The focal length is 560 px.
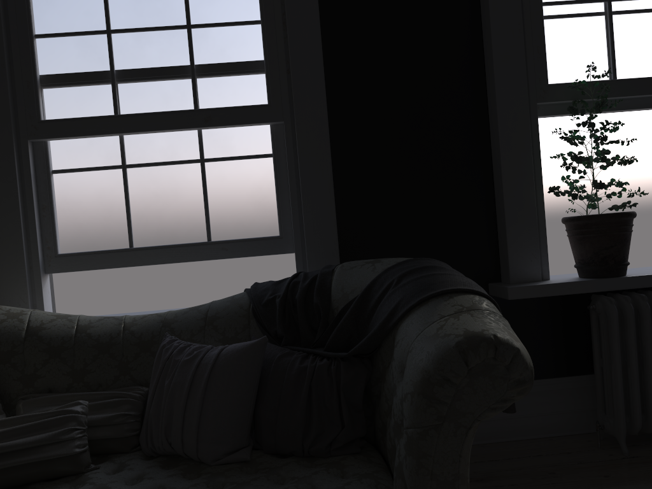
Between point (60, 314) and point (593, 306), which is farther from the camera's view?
point (593, 306)

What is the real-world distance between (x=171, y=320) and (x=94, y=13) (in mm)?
1741

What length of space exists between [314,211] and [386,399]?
133cm

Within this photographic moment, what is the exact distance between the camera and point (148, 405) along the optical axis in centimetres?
225

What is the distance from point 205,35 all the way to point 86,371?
72.8 inches

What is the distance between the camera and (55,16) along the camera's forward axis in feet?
9.91

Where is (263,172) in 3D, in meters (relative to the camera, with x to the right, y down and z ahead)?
(-0.35, -0.46, 3.15)

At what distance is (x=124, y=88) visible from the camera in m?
3.05

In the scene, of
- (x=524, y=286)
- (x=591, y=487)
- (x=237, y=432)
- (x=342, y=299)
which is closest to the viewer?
(x=237, y=432)

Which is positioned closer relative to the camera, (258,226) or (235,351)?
(235,351)

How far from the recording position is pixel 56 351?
2.47m

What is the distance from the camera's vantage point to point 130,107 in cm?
305

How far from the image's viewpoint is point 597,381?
3.11m

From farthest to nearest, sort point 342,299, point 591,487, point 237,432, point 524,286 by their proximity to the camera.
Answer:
point 524,286, point 591,487, point 342,299, point 237,432

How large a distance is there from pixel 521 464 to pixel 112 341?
2118mm

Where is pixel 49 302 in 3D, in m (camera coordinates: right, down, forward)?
(-1.52, 0.25, 3.09)

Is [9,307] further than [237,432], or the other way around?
[9,307]

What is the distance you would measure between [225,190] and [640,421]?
252cm

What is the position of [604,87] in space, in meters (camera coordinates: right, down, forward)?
(1.45, -0.87, 2.93)

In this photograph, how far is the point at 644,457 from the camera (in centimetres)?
288

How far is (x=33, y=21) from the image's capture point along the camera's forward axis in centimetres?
301

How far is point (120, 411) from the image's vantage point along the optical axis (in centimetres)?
230

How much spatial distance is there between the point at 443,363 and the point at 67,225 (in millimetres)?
2372
